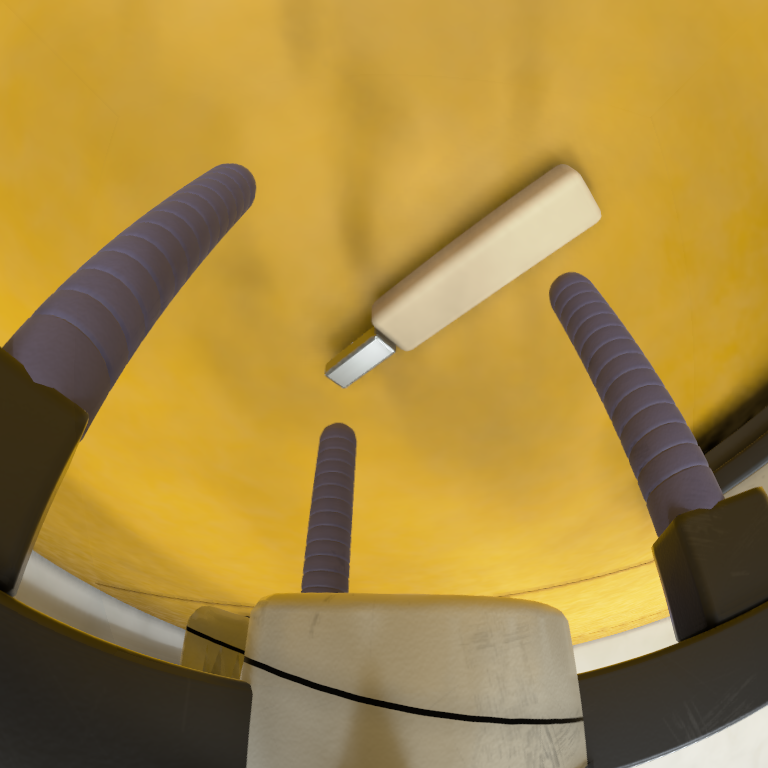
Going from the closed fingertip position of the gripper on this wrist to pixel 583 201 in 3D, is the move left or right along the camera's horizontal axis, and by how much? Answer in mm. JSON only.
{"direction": "right", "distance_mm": 106}

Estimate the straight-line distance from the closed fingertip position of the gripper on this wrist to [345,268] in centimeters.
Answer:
10.6

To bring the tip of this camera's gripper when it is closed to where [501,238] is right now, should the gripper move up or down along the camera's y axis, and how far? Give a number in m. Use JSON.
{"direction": "up", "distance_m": 0.051}

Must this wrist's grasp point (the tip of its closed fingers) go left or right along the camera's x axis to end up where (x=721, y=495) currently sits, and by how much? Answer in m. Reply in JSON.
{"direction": "right", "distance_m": 0.068}

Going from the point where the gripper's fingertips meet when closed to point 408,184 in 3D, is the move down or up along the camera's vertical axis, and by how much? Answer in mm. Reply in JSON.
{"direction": "up", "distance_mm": 82}

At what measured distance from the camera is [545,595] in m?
0.830

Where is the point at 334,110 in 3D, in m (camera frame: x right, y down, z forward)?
(-0.025, -0.138, 0.165)

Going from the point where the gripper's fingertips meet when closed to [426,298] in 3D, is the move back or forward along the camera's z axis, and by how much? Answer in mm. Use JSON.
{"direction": "forward", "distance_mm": 82}

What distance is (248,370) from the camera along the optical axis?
11.44 inches

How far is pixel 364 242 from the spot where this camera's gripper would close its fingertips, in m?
0.100

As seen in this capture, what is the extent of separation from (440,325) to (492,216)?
0.237ft

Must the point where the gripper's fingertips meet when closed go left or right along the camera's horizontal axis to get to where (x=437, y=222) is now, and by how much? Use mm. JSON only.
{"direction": "right", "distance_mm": 31}

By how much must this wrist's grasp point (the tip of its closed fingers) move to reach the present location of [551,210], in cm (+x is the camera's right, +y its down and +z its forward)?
(8.8, -6.5, 4.1)

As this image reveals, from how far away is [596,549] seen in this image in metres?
0.608

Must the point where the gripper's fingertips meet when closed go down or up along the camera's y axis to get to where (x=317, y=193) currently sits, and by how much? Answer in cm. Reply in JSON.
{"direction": "up", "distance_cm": 7.9}

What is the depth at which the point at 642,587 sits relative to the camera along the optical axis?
0.964m

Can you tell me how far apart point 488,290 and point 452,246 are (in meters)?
0.032

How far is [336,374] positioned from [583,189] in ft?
0.616

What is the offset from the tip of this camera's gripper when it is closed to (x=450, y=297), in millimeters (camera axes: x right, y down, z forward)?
(38, -24, 81)

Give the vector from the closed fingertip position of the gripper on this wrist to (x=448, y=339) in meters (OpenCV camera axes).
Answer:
(0.045, -0.005, 0.133)
